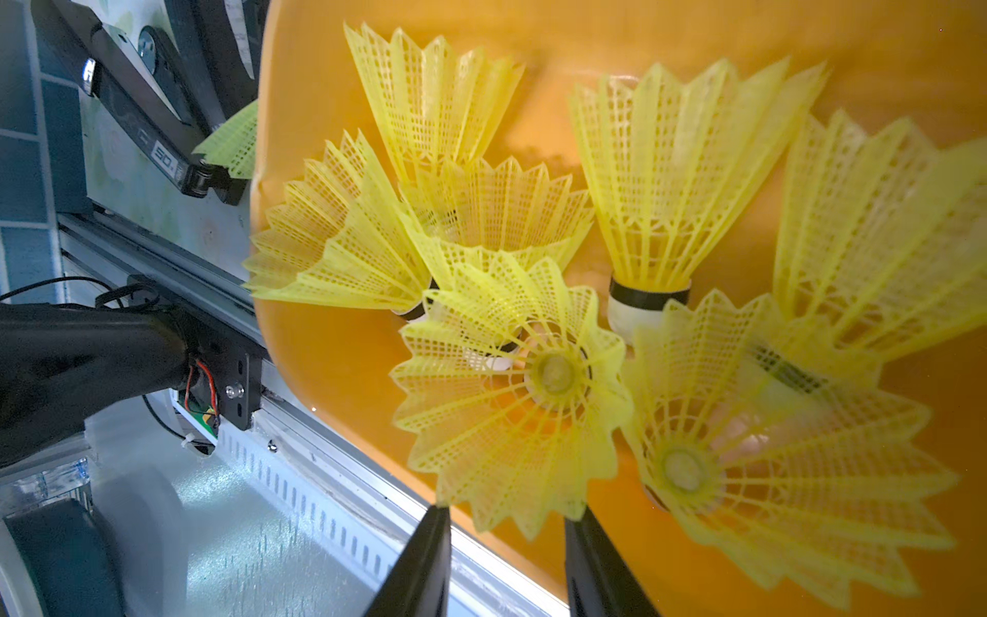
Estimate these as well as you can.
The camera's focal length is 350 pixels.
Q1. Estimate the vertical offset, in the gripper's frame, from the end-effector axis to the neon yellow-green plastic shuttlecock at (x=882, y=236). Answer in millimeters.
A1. up: 68 mm

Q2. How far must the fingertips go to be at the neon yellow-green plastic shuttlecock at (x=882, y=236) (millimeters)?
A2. around 112 mm

